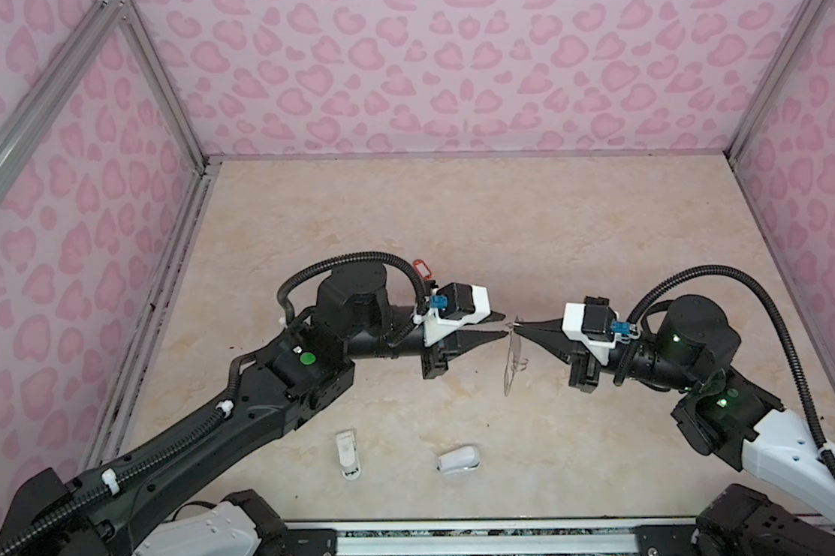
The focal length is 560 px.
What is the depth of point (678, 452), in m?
0.844
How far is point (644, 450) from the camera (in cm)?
84.2
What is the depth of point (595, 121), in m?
1.195
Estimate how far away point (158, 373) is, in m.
0.940
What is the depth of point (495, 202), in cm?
115.1
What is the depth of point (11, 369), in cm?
74.7
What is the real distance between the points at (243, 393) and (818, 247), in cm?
100.6
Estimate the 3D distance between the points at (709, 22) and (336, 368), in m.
0.898
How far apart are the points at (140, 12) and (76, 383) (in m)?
0.627
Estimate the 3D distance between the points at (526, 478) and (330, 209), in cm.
61.4
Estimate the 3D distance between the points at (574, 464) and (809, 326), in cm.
53.2
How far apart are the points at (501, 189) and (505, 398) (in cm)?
44.3
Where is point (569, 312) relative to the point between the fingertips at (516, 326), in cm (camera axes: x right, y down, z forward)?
4.2, -3.6, -9.7
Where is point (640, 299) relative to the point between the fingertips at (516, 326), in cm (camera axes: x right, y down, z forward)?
10.8, -5.4, -11.9
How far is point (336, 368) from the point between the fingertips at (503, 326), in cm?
21.2
